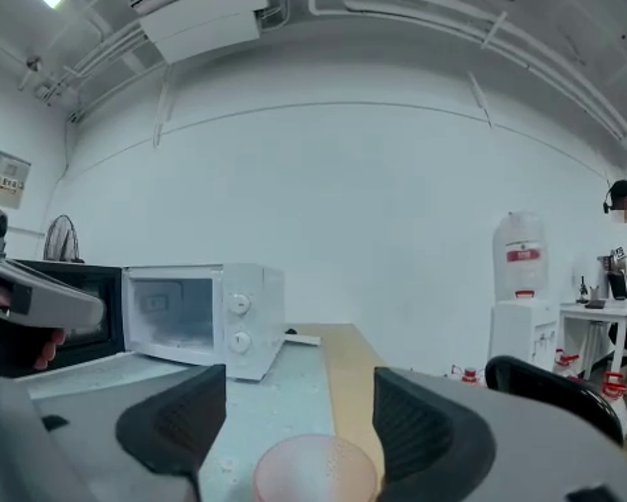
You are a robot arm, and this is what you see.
Operator: Figure out whether the surface at <351, 356> or the surface at <223, 173> is nearer the camera.
Robot: surface at <351, 356>
Operator: Figure out whether the surface at <248, 112> or the surface at <130, 332> is nearer the camera.
Robot: surface at <130, 332>
Operator: Figure out whether the surface at <202, 418> or the surface at <301, 291> is nearer the camera.
Robot: surface at <202, 418>
Operator: Depth estimate for the surface at <320, 99>, please. Answer in centimetres. A rough figure will do. Just the number.
Robot: 117
